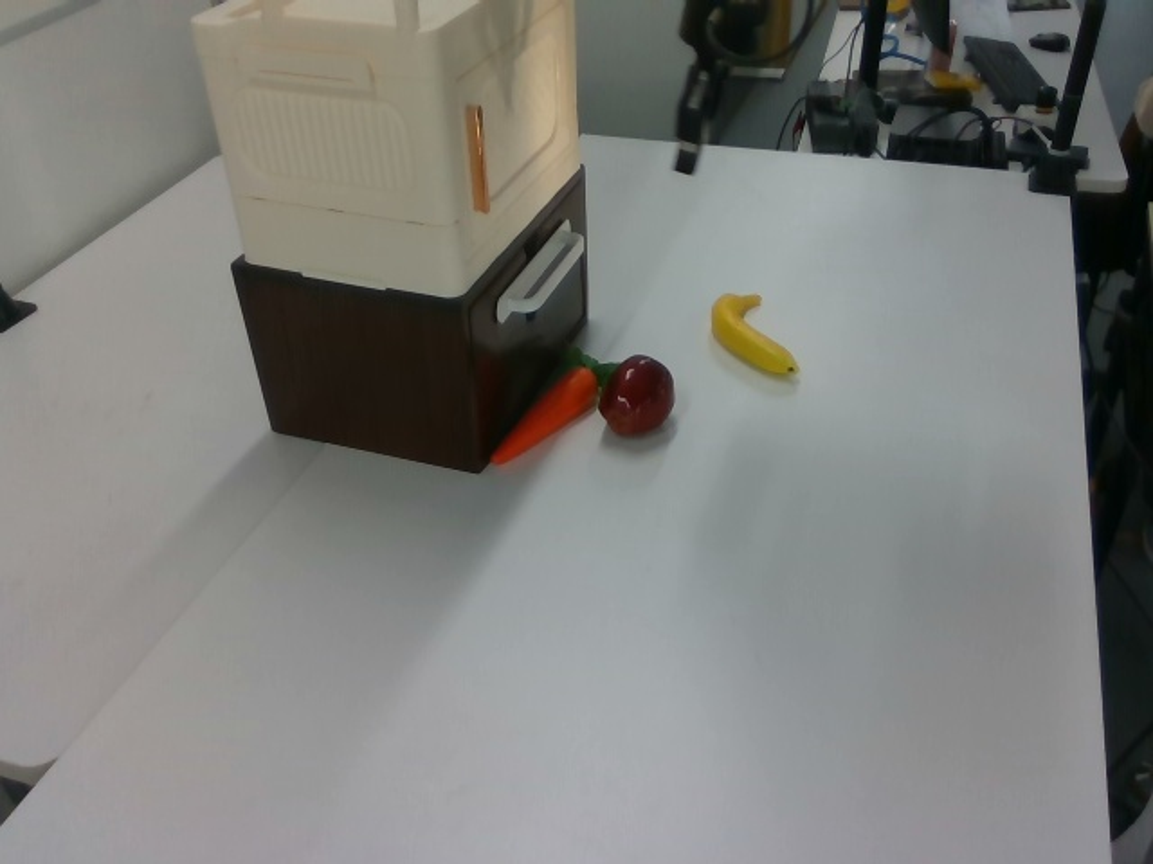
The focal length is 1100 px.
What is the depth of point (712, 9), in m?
0.96
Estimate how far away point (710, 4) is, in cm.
95.8
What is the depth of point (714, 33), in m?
0.97
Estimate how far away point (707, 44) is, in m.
0.98
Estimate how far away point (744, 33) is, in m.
0.97
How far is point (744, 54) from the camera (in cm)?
98.9
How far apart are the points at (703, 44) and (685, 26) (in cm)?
2.6
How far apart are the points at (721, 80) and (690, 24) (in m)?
0.06
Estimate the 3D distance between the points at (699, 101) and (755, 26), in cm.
8.0
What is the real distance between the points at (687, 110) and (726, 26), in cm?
7.9
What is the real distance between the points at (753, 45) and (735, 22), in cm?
3.5
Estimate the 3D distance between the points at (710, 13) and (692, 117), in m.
0.09
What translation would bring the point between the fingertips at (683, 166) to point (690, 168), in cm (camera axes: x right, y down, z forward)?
0.6, 0.4, -0.9
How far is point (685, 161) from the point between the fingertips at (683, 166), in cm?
1.7
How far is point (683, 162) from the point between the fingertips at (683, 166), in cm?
1.7
